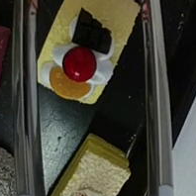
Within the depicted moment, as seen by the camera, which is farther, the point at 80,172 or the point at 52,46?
the point at 80,172

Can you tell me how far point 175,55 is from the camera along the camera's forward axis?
0.635ft

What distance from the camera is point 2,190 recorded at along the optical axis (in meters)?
0.185

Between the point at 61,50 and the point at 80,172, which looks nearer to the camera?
the point at 61,50

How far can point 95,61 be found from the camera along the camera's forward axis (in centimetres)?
13.9

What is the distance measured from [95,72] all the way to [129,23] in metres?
0.029

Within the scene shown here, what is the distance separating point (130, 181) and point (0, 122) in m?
0.088

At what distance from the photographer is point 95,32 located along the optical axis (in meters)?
0.140

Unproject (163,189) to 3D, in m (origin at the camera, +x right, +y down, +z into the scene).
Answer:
(0.016, 0.022, 0.078)

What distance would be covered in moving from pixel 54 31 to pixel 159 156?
85 millimetres

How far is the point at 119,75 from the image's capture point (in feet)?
0.649

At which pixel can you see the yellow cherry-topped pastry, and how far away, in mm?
(85, 36), 139 mm

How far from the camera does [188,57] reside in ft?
0.594

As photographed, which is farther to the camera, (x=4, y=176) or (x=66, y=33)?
(x=4, y=176)

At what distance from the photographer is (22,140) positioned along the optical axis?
83mm

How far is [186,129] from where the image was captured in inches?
8.06

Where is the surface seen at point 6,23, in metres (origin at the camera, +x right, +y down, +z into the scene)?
(-0.053, -0.044, 0.192)

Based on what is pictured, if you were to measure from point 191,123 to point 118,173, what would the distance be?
6.0 centimetres
